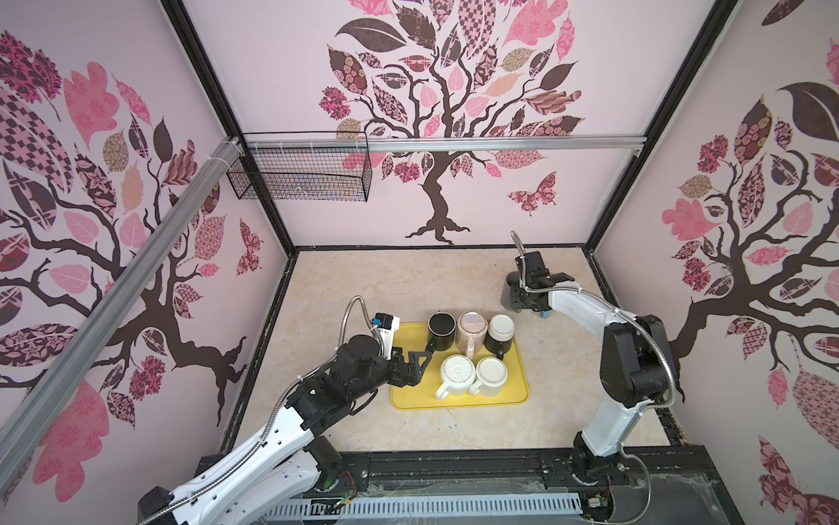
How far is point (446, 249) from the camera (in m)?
1.246
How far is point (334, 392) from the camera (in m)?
0.544
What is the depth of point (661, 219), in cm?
91.6
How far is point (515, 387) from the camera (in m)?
0.886
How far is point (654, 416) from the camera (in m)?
0.845
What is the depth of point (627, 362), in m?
0.493
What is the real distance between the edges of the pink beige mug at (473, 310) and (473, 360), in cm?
13.8
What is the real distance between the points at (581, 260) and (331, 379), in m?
1.027
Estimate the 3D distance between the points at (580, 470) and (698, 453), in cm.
36.2
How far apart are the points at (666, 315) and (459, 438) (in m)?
0.630
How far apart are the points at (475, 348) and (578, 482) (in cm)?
38.0
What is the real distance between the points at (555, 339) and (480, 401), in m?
0.318
